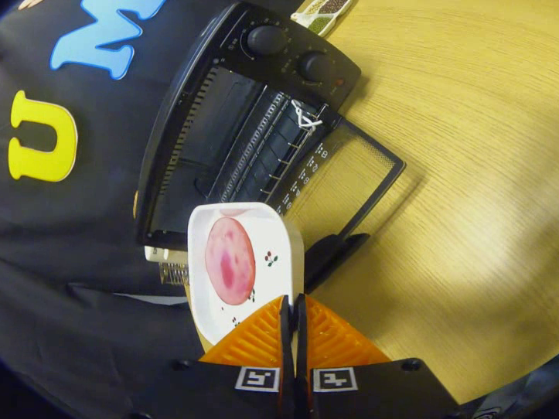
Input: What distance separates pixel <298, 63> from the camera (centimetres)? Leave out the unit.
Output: 20.6
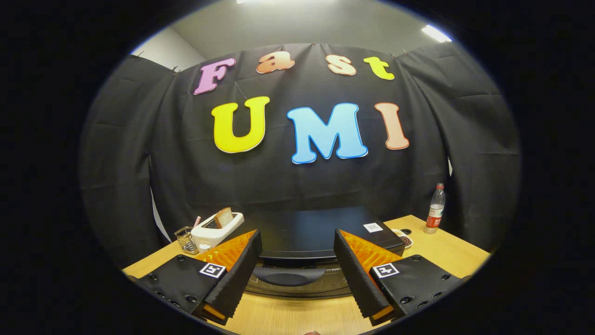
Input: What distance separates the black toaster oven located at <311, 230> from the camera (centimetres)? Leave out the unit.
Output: 28.0
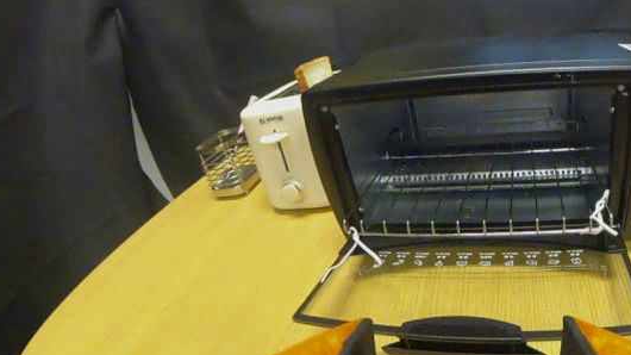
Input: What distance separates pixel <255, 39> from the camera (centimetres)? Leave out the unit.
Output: 83.0
